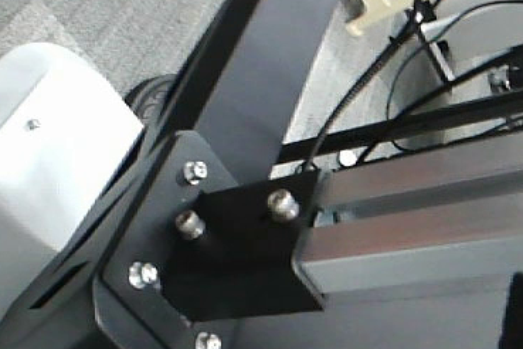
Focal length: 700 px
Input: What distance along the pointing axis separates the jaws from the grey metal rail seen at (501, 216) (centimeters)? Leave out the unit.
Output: 6.2
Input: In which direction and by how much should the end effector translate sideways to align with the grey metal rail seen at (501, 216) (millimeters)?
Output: right: 69
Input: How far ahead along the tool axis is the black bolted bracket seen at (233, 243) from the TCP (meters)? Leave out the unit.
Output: 0.107
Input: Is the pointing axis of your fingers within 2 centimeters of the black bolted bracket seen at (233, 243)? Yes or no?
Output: no
